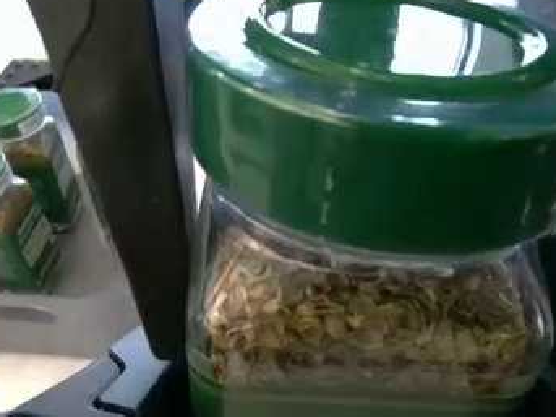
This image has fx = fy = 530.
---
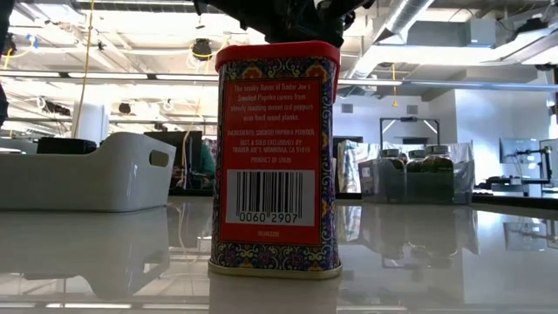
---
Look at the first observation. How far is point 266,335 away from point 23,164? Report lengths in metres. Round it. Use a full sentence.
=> Going straight from point 266,335 to point 23,164 covers 0.35 m.
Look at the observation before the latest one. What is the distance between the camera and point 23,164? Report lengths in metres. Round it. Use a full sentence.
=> Point 23,164 lies at roughly 0.36 m from the camera.
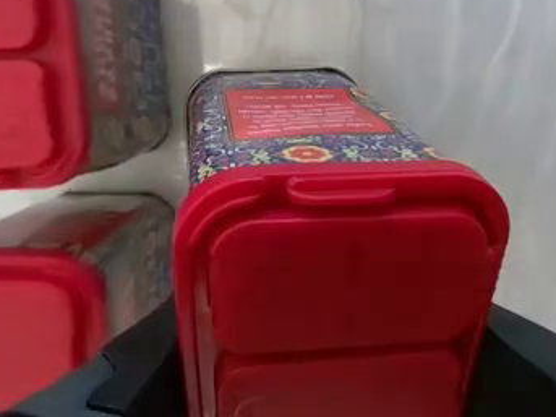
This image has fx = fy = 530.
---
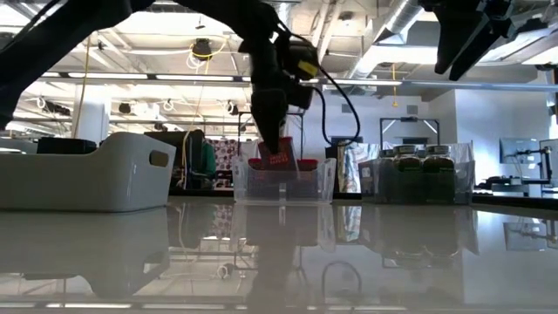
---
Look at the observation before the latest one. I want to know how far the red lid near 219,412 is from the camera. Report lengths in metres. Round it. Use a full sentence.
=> The camera sees the red lid near 219,412 at a depth of 0.08 m.
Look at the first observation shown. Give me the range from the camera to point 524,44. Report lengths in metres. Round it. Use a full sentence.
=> The range from the camera to point 524,44 is 0.06 m.
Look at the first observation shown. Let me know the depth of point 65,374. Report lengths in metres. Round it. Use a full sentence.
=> In camera coordinates, point 65,374 has a depth of 0.34 m.
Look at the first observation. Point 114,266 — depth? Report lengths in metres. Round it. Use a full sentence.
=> Measured from the camera, point 114,266 is 0.40 m away.
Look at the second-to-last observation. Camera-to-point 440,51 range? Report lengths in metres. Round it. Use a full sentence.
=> Judging by eye, point 440,51 is 0.18 m from the camera.
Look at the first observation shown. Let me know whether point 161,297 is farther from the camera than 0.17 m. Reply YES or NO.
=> NO.
